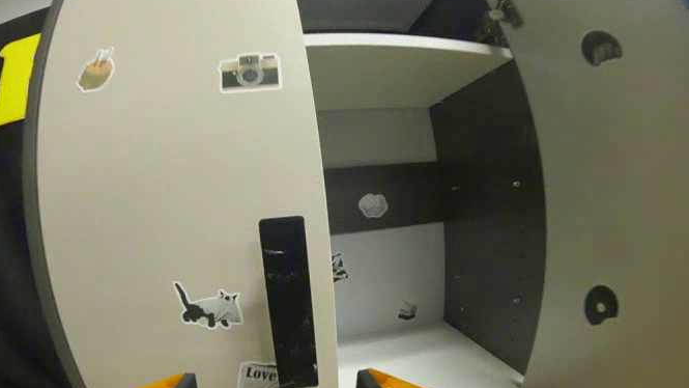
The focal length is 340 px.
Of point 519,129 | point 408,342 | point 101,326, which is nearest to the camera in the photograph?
point 101,326

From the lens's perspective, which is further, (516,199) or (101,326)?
(516,199)

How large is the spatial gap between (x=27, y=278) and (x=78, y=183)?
0.594m

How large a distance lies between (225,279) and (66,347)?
0.611ft

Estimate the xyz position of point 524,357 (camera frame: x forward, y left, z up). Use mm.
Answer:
(352, -256, -234)

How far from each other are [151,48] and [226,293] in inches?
9.67

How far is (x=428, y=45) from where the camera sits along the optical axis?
1.036 ft

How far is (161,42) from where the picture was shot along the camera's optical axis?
0.760 feet

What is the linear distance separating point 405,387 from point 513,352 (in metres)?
0.375

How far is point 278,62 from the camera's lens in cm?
25.2

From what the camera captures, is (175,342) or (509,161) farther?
(509,161)

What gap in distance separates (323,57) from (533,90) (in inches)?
8.92

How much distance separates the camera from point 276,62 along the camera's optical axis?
0.827 ft

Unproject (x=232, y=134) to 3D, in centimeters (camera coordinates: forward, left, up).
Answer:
(24.3, 8.4, 5.3)

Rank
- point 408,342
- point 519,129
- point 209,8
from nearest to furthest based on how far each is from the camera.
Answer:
point 209,8, point 519,129, point 408,342

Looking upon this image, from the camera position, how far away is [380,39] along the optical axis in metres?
0.308

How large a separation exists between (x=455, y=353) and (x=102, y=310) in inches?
19.55

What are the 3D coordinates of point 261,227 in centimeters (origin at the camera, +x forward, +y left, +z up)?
(21.2, 5.3, -2.5)

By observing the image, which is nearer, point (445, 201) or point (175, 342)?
point (175, 342)

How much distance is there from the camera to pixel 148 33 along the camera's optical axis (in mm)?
229

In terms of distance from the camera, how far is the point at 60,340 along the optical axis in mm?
197

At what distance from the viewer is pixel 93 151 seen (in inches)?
8.53

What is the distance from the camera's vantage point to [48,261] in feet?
0.660
